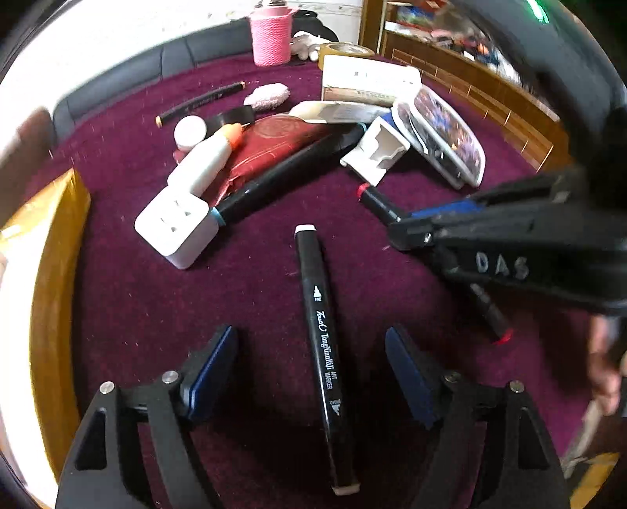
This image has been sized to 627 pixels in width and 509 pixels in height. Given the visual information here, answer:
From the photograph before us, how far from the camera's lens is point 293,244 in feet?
0.465

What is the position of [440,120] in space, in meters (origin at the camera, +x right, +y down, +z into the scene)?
(0.102, -0.114, 0.146)

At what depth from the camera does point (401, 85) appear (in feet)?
0.572

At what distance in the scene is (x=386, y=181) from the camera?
17.5 cm

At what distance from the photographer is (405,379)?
8.3 cm

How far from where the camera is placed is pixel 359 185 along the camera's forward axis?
17.0cm

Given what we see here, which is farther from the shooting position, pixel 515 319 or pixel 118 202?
pixel 118 202

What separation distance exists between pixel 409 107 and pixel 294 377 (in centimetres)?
19.3

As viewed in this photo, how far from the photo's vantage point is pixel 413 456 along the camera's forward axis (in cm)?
8.4

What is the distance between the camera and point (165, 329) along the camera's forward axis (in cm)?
11.1

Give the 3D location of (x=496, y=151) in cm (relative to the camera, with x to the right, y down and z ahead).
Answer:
(25.6, -15.6, 23.5)

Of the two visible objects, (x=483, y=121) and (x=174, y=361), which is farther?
(x=483, y=121)

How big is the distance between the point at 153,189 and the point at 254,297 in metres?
0.139

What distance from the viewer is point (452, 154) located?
145mm

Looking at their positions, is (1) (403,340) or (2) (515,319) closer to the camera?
(1) (403,340)

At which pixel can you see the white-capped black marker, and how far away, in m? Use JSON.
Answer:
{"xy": [319, 325], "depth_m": 0.109}

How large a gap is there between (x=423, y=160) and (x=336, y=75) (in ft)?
0.380

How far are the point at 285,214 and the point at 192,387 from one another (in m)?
0.116
